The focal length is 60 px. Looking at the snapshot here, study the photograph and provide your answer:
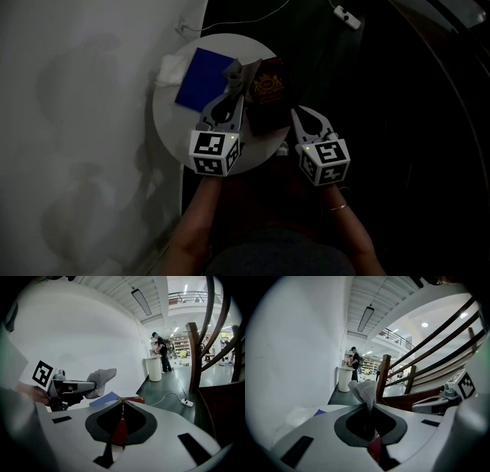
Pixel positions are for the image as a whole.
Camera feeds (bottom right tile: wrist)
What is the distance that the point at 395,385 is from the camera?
3.713m

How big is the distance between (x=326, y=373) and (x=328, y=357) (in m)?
0.287

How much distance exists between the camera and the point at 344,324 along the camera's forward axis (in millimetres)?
1553

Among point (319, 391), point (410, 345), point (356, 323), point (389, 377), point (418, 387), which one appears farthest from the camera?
point (410, 345)

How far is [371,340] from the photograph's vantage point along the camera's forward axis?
2.990m

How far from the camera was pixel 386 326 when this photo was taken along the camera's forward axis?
1.564 metres

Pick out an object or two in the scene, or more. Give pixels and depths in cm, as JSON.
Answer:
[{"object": "cloth", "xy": [365, 390], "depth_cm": 10.0}]

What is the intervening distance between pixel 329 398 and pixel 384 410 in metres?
1.393

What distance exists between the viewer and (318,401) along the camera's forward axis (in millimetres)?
568

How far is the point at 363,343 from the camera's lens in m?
3.913

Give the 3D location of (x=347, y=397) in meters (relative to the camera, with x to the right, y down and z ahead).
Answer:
(-0.570, 0.620, 1.474)

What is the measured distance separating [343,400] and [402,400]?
1.311m

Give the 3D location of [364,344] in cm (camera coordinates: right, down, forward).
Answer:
(-27.0, -225.8, 397.4)

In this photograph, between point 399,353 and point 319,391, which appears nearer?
point 319,391

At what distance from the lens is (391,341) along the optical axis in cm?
332.7

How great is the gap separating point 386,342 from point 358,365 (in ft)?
7.975

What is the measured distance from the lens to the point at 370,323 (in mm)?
1786

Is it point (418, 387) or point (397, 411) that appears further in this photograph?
point (418, 387)
